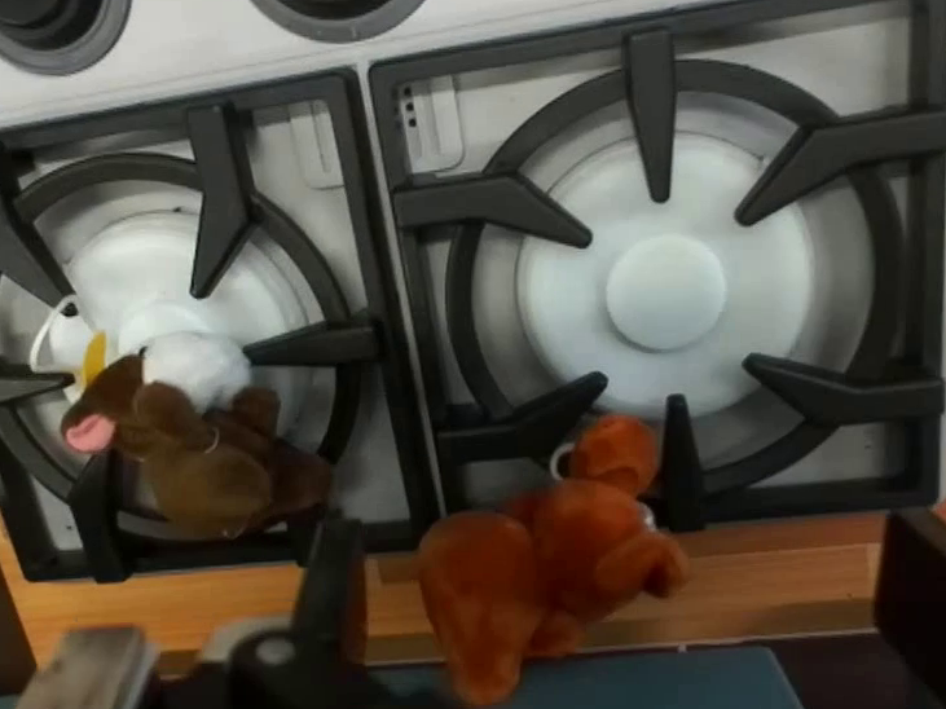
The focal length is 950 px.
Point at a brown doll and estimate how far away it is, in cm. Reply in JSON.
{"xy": [232, 480], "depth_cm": 23.0}
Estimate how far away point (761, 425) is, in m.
0.260
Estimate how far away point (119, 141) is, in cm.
25.7
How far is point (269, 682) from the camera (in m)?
0.105
